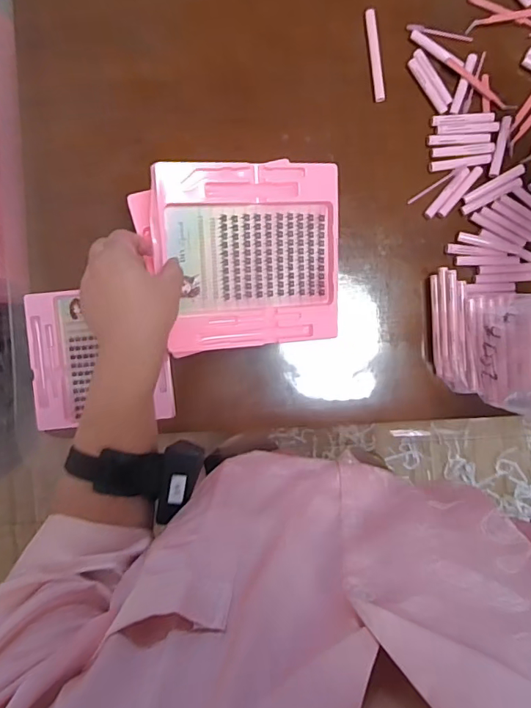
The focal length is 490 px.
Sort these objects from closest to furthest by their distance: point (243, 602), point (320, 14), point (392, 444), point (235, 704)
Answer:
point (235, 704)
point (243, 602)
point (320, 14)
point (392, 444)

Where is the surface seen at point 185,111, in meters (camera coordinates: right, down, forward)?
(-0.114, -0.348, 0.698)

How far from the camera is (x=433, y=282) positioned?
2.252 ft

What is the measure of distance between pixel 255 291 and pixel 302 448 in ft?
3.495

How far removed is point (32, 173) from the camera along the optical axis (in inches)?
26.98

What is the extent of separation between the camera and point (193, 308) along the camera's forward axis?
1.691 ft

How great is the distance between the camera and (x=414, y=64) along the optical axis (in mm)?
688

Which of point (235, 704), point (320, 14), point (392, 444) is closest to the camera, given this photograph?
point (235, 704)

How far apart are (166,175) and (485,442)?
1429mm

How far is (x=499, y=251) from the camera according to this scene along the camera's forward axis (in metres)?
0.694

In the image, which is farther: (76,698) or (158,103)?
(158,103)

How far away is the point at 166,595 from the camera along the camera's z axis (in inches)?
11.08

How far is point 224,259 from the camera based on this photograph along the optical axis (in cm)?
51.5

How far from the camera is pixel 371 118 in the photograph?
691 mm

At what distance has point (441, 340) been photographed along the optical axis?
67.7 centimetres

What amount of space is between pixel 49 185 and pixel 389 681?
709 millimetres

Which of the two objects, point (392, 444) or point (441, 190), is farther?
point (392, 444)

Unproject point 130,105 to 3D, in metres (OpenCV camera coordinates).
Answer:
(-0.191, -0.353, 0.694)

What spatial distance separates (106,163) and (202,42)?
21.6 centimetres

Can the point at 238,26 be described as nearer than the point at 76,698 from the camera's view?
No

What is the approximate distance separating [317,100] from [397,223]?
20.7 cm

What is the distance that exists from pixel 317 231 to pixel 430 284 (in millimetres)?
238

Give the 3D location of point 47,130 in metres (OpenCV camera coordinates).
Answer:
(-0.305, -0.312, 0.683)
